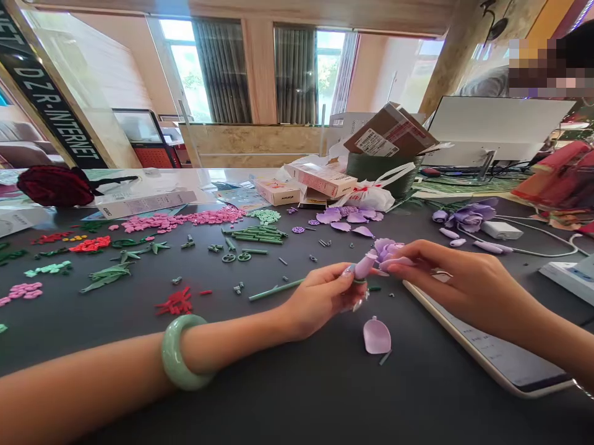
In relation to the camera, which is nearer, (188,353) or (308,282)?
(188,353)

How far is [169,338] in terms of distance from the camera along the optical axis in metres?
0.162

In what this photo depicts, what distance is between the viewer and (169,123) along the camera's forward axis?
3.861 metres

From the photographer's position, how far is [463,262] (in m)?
0.152

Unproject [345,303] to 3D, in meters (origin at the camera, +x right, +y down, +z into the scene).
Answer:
(0.060, 0.132, 0.237)

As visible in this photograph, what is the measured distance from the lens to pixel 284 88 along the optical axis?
2.136 meters

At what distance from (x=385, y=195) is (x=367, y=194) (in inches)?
1.97

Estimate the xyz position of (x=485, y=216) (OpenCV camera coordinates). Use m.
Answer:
(0.450, -0.020, 0.458)

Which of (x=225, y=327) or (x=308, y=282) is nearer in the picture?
(x=225, y=327)

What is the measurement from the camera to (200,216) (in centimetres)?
51.2

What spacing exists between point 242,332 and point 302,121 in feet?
9.173

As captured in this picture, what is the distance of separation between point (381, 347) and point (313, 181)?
0.493 metres

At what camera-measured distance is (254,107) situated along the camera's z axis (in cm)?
214.6

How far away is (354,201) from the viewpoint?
0.566 metres

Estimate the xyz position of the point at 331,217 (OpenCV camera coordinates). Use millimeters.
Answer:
(88, -17, 496)

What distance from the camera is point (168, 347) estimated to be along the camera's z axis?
0.155 m

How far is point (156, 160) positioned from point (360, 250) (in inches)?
168.98

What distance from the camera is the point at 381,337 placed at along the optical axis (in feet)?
0.705

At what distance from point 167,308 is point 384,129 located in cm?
75.0

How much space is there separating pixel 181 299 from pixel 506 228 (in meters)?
0.662
